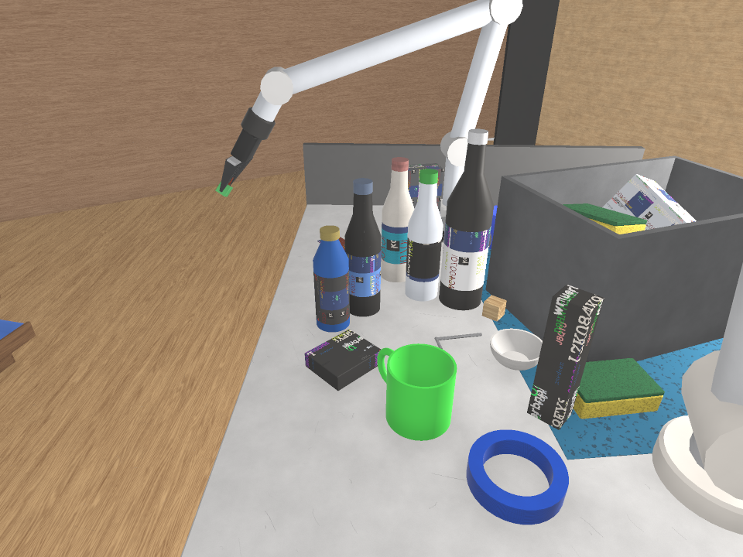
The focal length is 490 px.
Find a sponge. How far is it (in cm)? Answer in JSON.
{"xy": [616, 390], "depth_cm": 64.2}
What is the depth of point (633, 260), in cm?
63.5
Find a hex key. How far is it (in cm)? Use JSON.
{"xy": [455, 337], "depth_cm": 79.3}
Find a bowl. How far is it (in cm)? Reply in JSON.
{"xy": [515, 348], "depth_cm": 76.2}
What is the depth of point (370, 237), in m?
0.781
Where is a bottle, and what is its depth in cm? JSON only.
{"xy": [424, 241], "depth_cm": 83.4}
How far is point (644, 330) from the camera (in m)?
0.716
